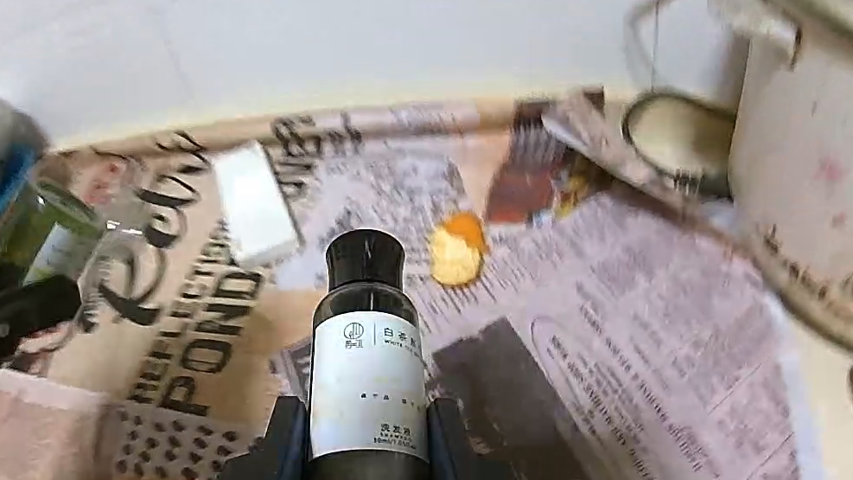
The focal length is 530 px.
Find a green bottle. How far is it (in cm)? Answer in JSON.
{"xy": [29, 249], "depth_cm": 17.2}
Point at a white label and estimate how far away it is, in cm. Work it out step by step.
Position in the image: (366, 387)
Endpoints: (312, 386), (425, 386)
Size in the image = 425 - 312 = 113 px
Actual size ≈ 2.5 cm
Depth = focal length * actual size / size in the image = 530 * 2.5 / 113 = 11.7 cm
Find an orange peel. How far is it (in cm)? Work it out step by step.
Position in the image: (455, 249)
Endpoints: (429, 249), (488, 249)
Size in the image = 488 - 429 = 59 px
Actual size ≈ 4.2 cm
Depth = focal length * actual size / size in the image = 530 * 4.2 / 59 = 37.7 cm
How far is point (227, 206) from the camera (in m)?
0.443
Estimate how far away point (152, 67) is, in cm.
47.8
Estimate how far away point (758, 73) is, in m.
0.239
